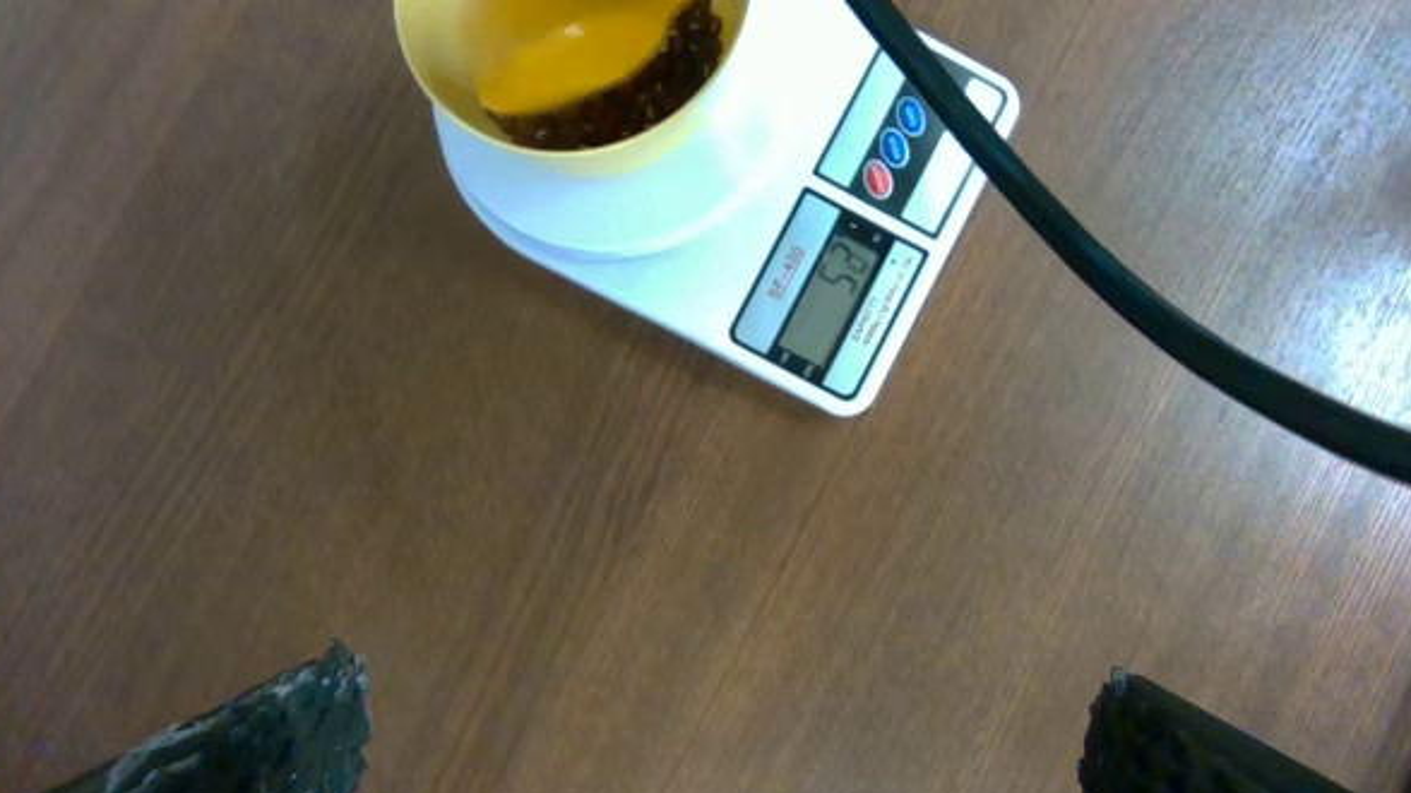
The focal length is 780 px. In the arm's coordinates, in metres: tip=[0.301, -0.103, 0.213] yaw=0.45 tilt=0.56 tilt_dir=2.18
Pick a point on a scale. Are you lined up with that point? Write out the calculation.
Scale: at (772, 241)
Going straight down, the gripper lands at: (790, 572)
Offset right in the picture ~ -0.006 m
Offset up in the picture ~ 0.130 m
Picture right, in the arm's axes = (cos(yaw), sin(yaw)) = (cos(0.45), sin(0.45)) = (0.900, 0.435)
Picture up, in the arm's axes = (-sin(yaw), cos(yaw)) = (-0.435, 0.900)
Move = offset right * picture right + offset up * picture up = -0.006 * (0.900, 0.435) + 0.130 * (-0.435, 0.900) = (-0.062, 0.114) m
Target = tip + move = (0.301, -0.103) + (-0.062, 0.114) = (0.239, 0.011) m
Distance to move = sqrt((-0.062)**2 + 0.114**2) = 0.130 m
Lined up (within 0.02 m)? 0.130 >= 0.02, so no
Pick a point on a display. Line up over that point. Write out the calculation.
Display: at (847, 265)
Going straight down, the gripper lands at: (790, 572)
Offset right in the picture ~ 0.022 m
Offset up in the picture ~ 0.121 m
Picture right, in the arm's axes = (cos(yaw), sin(yaw)) = (cos(0.45), sin(0.45)) = (0.900, 0.435)
Picture up, in the arm's axes = (-sin(yaw), cos(yaw)) = (-0.435, 0.900)
Move = offset right * picture right + offset up * picture up = 0.022 * (0.900, 0.435) + 0.121 * (-0.435, 0.900) = (-0.033, 0.118) m
Target = tip + move = (0.301, -0.103) + (-0.033, 0.118) = (0.268, 0.015) m
Distance to move = sqrt((-0.033)**2 + 0.118**2) = 0.123 m
Lined up already (within 0.02 m)? 0.123 >= 0.02, so no
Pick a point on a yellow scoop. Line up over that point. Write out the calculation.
Yellow scoop: at (558, 46)
Going straight down, the gripper lands at: (790, 572)
Offset right in the picture ~ -0.075 m
Offset up in the picture ~ 0.176 m
Picture right, in the arm's axes = (cos(yaw), sin(yaw)) = (cos(0.45), sin(0.45)) = (0.900, 0.435)
Picture up, in the arm's axes = (-sin(yaw), cos(yaw)) = (-0.435, 0.900)
Move = offset right * picture right + offset up * picture up = -0.075 * (0.900, 0.435) + 0.176 * (-0.435, 0.900) = (-0.144, 0.126) m
Target = tip + move = (0.301, -0.103) + (-0.144, 0.126) = (0.157, 0.023) m
Distance to move = sqrt((-0.144)**2 + 0.126**2) = 0.191 m
Lined up already (within 0.02 m)? 0.191 >= 0.02, so no
